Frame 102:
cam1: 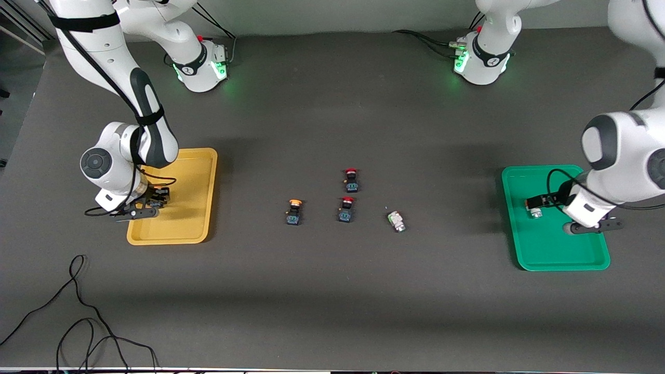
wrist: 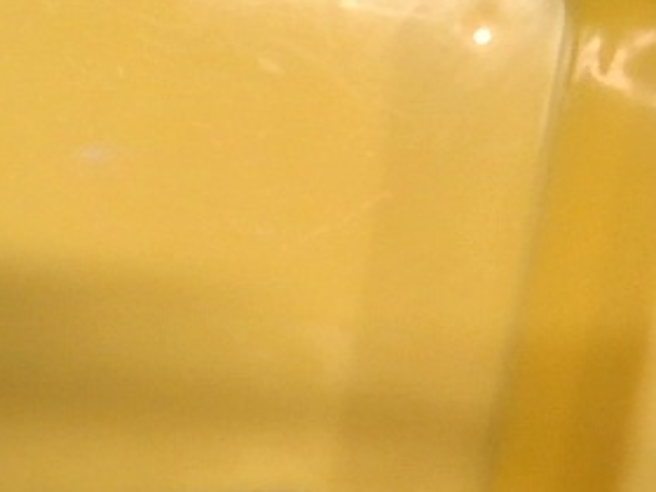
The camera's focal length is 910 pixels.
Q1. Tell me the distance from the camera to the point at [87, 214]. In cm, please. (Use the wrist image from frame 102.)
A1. 14.7 centimeters.

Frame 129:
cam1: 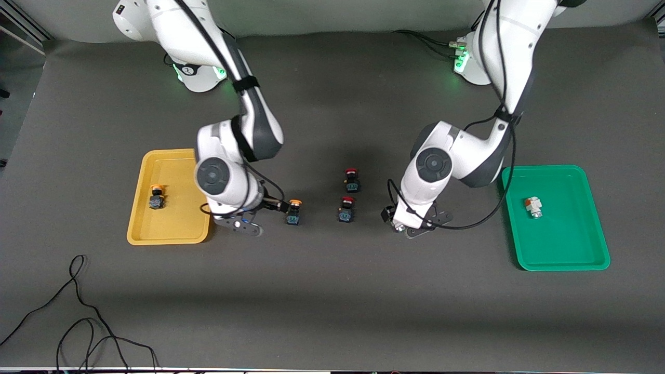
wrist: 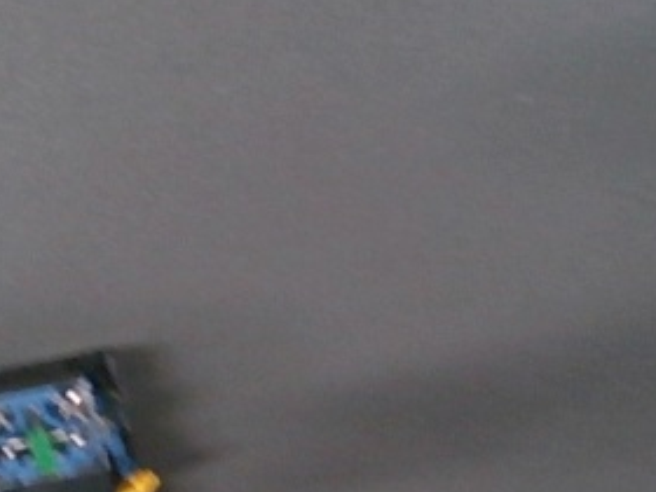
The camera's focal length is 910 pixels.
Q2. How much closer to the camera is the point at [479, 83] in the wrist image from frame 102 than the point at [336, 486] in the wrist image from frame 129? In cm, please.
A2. 10.0 centimeters.

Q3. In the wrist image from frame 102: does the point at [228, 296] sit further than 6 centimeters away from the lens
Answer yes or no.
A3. Yes.

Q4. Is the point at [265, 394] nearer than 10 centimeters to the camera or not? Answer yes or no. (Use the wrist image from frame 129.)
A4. No.

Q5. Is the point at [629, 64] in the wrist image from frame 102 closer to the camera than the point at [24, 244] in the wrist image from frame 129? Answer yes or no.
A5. Yes.

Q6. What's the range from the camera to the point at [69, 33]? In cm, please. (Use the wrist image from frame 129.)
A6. 23.0 centimeters.

